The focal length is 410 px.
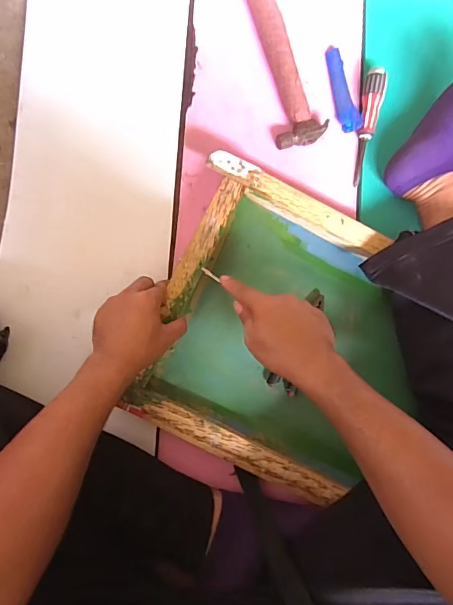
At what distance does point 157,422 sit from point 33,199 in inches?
13.72

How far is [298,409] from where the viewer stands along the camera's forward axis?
581 mm

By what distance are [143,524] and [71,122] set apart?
1.777 ft

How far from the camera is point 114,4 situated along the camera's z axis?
59.3cm

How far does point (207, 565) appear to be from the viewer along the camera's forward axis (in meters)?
0.492

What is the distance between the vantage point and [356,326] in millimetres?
609

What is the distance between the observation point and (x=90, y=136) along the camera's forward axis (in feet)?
1.896

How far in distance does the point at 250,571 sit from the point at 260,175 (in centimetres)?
49.1

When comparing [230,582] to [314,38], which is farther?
[314,38]

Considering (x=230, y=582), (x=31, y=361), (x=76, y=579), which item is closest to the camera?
(x=76, y=579)

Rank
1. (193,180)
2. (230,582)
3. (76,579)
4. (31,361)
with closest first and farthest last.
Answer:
(76,579) < (230,582) < (31,361) < (193,180)

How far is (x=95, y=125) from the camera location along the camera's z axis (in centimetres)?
58.0

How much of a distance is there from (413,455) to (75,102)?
0.603 meters

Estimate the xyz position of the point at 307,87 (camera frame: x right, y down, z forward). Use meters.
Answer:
(0.123, -0.329, 0.626)

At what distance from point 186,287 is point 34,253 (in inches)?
8.42

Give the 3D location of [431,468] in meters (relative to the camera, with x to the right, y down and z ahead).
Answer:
(0.171, 0.139, 0.361)

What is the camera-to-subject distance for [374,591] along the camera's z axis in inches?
17.18

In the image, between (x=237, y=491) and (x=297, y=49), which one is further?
(x=297, y=49)

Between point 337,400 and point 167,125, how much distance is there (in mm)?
443

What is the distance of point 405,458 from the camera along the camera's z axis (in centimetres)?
37.5

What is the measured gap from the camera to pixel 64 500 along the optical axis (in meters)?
0.363

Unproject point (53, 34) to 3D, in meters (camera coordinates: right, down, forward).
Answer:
(-0.251, -0.390, 0.571)

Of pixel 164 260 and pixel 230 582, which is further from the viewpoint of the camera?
pixel 164 260
